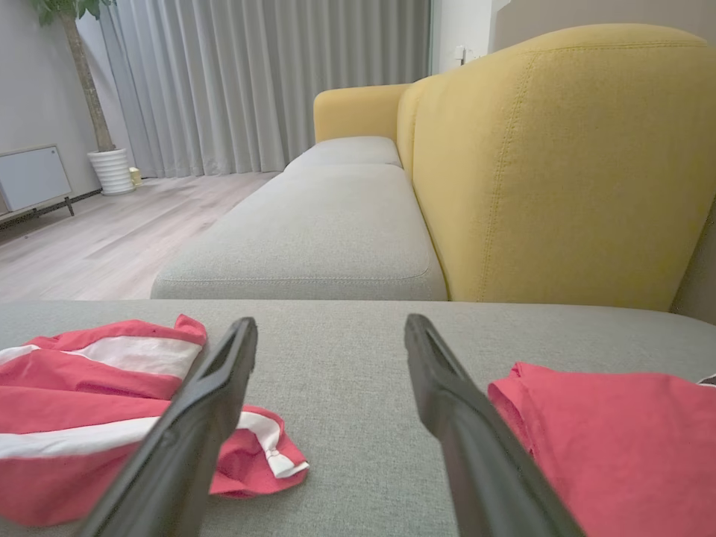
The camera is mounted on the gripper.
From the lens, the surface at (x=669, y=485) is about 191 millimetres away.
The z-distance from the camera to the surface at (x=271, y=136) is 3692 millimetres.
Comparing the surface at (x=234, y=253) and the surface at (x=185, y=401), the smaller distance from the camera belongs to the surface at (x=185, y=401).
